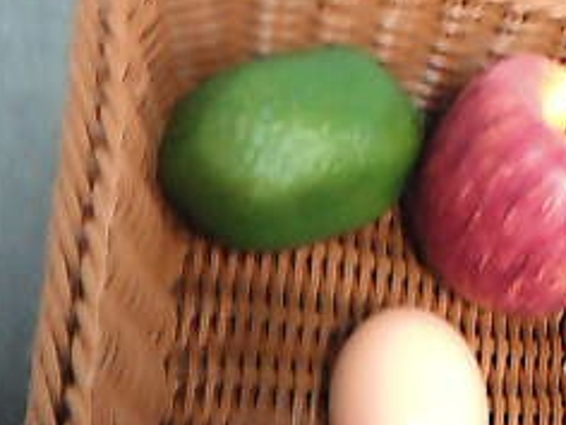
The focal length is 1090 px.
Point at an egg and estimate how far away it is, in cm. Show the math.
Pixel: (411, 390)
Edges: (329, 412), (488, 412)
Span in the image = 488 - 329 = 159 px
Real span ~ 4.2 cm
Depth = focal length * real span / span in the image = 1090 * 4.2 / 159 = 28.8 cm
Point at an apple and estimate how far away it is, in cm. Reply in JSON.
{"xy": [538, 190], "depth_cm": 29.8}
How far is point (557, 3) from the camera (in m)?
0.357
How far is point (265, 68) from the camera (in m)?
0.295
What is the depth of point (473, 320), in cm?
34.6
